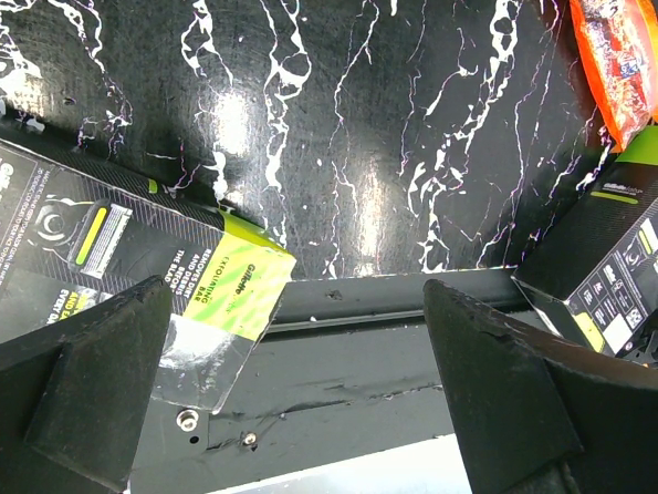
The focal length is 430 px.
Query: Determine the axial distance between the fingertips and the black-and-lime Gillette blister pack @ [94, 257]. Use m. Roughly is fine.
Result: Estimated 0.03m.
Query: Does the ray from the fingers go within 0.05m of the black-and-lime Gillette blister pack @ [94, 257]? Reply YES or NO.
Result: NO
